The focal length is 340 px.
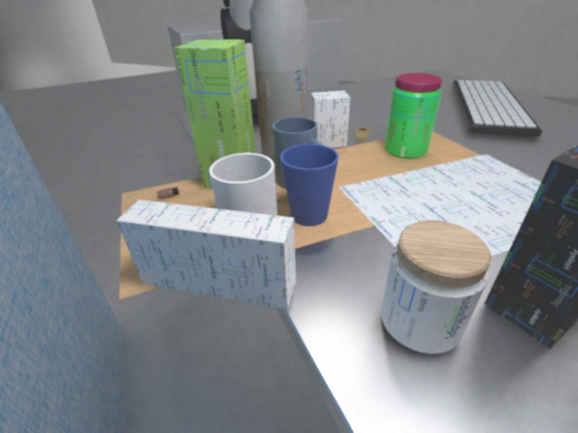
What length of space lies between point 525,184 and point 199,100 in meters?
0.505

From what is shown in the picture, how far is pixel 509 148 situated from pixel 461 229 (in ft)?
1.502

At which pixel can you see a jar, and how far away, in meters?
[413, 115], 0.553 meters

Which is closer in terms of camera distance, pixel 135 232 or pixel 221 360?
pixel 135 232

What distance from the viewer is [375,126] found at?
734mm

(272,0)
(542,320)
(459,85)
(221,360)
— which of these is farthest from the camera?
(221,360)

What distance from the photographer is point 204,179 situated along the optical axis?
0.533 meters

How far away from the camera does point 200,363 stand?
1.047 meters

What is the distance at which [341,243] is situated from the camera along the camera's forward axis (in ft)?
1.392

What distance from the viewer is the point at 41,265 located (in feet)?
2.226

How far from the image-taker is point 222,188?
367 mm

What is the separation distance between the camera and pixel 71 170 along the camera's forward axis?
215.6 cm

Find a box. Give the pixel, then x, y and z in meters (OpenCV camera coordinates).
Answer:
(331, 117), at (0.079, -0.182, 0.617)

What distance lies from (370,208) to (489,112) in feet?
1.524

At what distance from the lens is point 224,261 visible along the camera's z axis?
0.322 meters

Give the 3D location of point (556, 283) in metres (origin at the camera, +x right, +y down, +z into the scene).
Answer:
(0.218, 0.055, 0.273)

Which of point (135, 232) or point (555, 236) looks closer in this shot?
point (555, 236)

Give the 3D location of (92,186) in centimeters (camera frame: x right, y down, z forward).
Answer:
(-115.9, -17.8, 197.7)

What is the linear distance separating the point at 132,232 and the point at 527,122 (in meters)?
0.760
